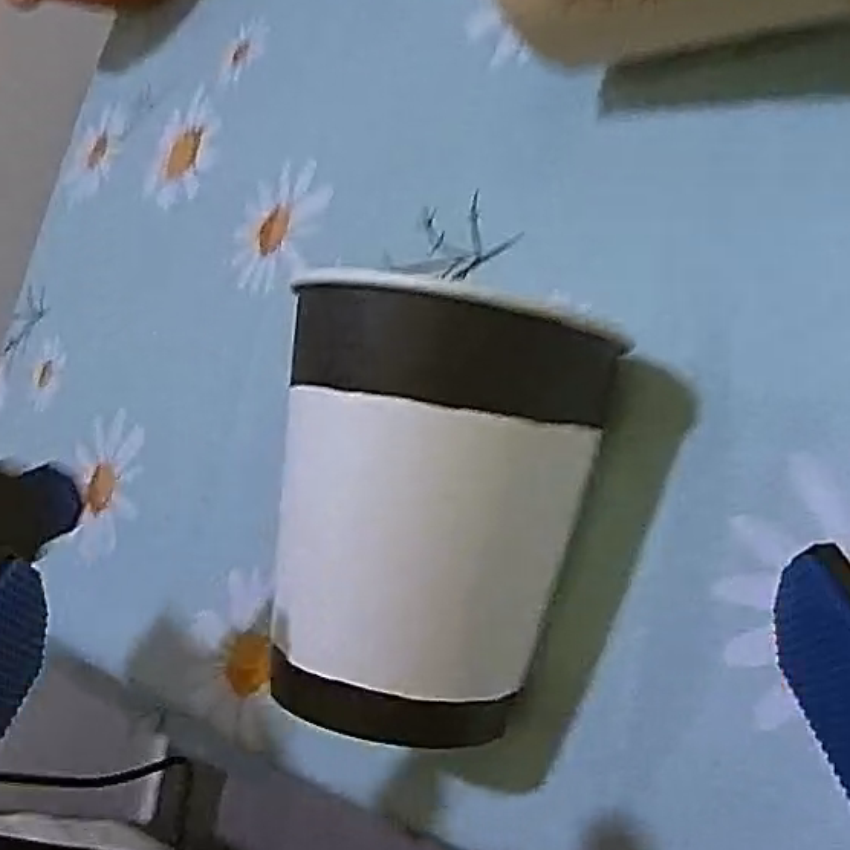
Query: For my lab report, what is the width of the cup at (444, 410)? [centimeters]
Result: About 5.9 cm
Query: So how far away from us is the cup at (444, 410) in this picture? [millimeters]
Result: About 170 mm
